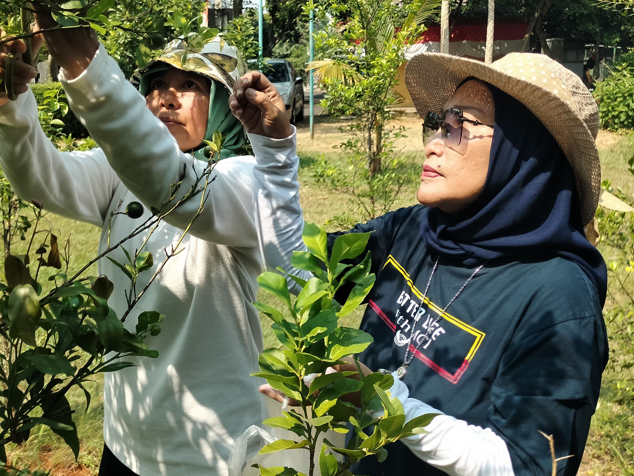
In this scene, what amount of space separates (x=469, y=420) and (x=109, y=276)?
908 mm

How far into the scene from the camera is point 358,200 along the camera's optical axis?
717 cm

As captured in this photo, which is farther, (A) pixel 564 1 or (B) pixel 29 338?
(A) pixel 564 1

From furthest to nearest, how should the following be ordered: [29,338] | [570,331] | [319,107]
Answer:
[319,107], [570,331], [29,338]

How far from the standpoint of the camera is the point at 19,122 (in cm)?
150

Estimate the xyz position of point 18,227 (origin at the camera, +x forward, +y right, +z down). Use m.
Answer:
(2.80, -1.15, -0.04)

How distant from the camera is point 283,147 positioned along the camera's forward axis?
5.19 feet

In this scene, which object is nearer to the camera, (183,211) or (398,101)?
(183,211)

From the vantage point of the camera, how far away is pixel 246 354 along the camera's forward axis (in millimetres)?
1851

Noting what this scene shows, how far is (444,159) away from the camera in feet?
5.45

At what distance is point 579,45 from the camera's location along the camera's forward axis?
29.9 m

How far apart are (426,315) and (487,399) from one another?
219 millimetres

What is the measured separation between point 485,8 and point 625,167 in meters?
18.1

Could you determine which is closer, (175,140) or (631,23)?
(175,140)

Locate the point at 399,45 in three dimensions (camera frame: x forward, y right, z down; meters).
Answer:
(7.68, 0.83, -1.95)

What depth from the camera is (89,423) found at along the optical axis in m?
3.86

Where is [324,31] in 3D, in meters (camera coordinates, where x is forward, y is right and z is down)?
(9.82, 0.10, -2.70)

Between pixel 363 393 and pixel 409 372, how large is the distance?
63cm

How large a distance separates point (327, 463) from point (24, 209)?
13.9 feet

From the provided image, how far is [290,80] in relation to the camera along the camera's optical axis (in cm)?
1623

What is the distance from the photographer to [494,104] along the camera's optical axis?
1.68 metres

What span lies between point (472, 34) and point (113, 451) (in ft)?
94.7

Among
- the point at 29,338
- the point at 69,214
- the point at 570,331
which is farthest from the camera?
the point at 69,214
